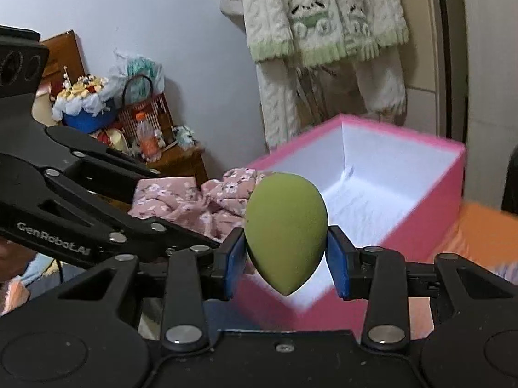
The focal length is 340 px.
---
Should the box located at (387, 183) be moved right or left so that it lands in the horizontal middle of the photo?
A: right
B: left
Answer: B
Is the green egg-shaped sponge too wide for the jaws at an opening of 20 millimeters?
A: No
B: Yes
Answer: B
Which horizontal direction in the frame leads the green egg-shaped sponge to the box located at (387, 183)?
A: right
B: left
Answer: A
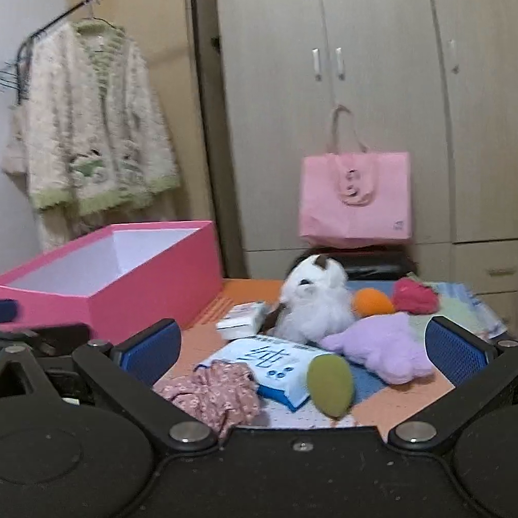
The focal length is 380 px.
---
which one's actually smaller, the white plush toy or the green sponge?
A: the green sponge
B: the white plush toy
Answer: A
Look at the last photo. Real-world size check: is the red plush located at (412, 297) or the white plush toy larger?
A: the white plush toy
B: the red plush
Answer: A
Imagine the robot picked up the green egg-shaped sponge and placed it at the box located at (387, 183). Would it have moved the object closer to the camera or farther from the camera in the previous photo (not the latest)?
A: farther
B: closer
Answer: A
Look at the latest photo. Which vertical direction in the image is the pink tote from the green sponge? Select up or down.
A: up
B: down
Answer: A
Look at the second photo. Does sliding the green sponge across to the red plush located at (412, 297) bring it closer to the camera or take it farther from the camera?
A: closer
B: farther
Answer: B
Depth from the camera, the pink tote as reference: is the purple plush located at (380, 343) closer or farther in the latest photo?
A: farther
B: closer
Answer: B
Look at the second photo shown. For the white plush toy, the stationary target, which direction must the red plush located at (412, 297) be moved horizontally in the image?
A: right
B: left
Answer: B
